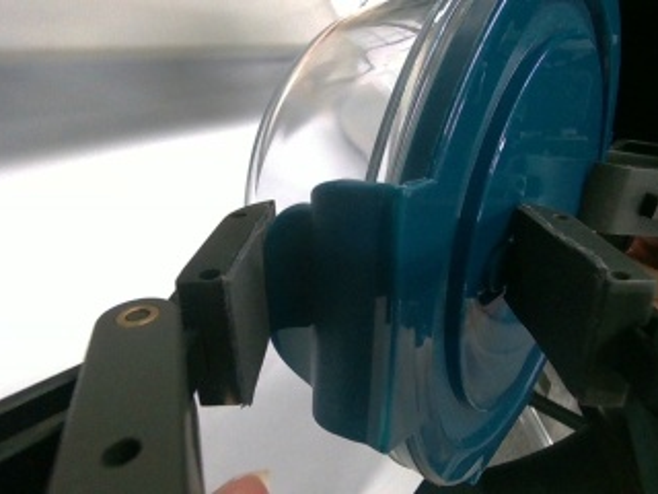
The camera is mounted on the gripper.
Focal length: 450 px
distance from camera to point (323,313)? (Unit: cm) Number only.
9.2

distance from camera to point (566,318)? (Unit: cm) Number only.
8.5

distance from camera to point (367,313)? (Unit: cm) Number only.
8.7

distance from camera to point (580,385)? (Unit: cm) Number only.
8.0

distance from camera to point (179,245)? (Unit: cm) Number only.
23.6

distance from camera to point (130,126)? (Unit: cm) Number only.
24.3

